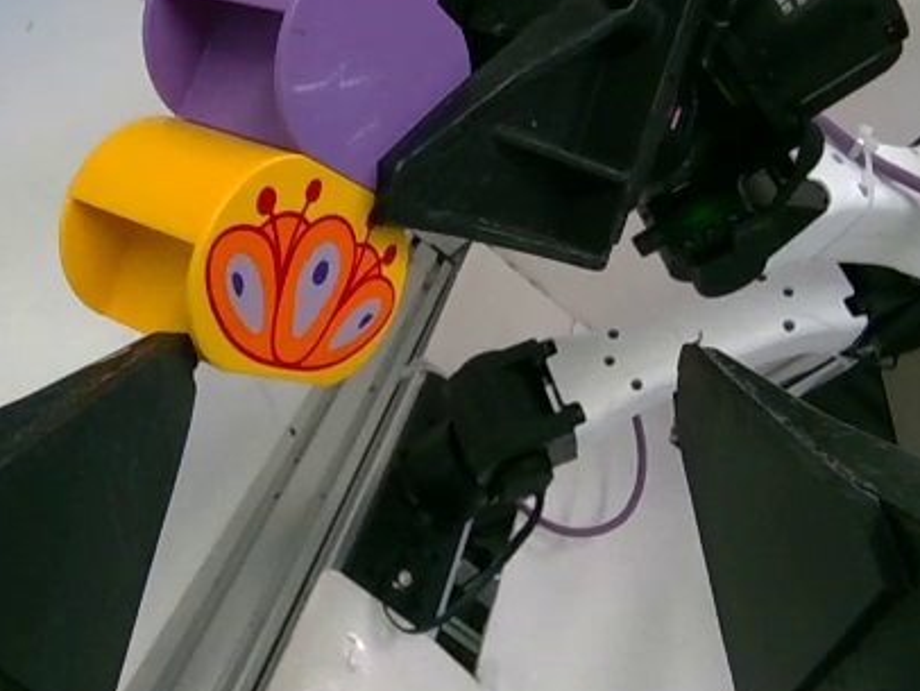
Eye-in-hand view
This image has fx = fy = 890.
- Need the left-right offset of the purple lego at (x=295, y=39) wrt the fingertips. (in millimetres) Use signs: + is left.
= 20
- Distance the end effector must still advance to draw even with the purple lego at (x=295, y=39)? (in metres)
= 0.032
